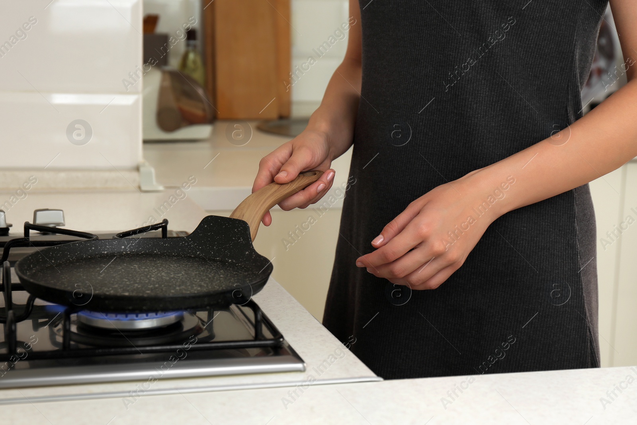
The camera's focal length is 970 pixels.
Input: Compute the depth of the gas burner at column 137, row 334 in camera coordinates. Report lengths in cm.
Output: 94.9 centimeters from the camera.
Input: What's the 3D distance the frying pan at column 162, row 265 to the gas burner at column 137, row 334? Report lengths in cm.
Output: I'd say 10.8 centimeters.
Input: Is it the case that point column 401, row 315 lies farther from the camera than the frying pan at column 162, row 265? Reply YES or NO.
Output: YES
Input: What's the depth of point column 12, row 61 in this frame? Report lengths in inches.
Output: The depth is 58.7 inches.
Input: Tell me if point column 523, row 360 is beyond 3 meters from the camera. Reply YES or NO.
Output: NO
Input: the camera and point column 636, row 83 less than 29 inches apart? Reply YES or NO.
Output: NO
